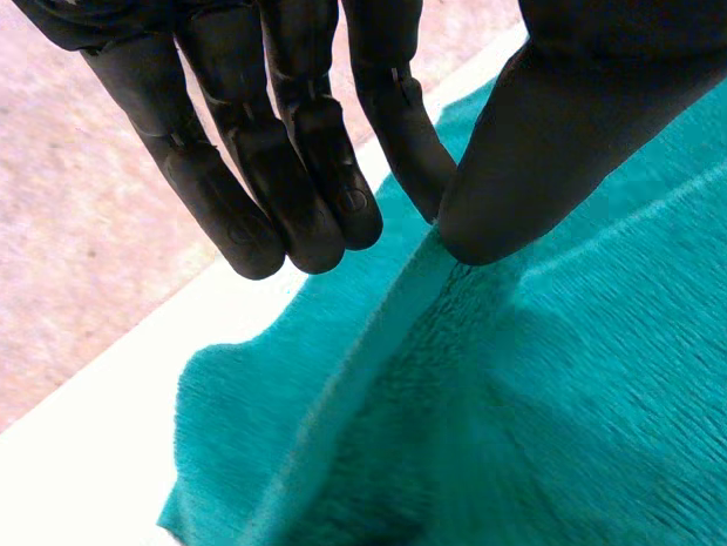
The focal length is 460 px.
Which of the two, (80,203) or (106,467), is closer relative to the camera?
(106,467)

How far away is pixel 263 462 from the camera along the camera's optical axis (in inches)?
8.55

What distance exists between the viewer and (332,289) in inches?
13.66

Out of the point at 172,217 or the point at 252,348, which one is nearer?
the point at 252,348

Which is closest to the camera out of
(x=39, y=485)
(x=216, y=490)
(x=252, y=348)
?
(x=216, y=490)

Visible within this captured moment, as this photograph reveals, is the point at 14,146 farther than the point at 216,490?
Yes

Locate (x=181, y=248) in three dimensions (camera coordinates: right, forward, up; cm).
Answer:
(-23.1, 58.4, 3.1)

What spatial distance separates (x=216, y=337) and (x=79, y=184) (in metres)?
0.25

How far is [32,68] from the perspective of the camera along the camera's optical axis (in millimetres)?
479

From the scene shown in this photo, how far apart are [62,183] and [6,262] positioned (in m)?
0.10

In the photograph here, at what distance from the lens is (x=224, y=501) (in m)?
0.20

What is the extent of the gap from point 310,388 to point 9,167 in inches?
17.42

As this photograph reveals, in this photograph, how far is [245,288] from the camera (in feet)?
1.66

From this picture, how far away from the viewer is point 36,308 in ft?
1.70

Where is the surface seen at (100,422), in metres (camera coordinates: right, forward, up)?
(-0.246, 0.426, -0.139)

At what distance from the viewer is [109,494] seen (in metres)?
0.34

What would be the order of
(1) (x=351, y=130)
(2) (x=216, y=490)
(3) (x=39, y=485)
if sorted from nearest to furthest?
(2) (x=216, y=490) → (3) (x=39, y=485) → (1) (x=351, y=130)

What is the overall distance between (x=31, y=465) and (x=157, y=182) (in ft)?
1.06

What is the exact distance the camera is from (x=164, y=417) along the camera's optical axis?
390 mm

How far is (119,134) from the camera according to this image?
528 millimetres

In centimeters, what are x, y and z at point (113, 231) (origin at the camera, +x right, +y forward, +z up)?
(-29.5, 54.2, 4.9)

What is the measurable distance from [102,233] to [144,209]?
0.177ft

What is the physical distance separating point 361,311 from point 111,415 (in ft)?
0.90
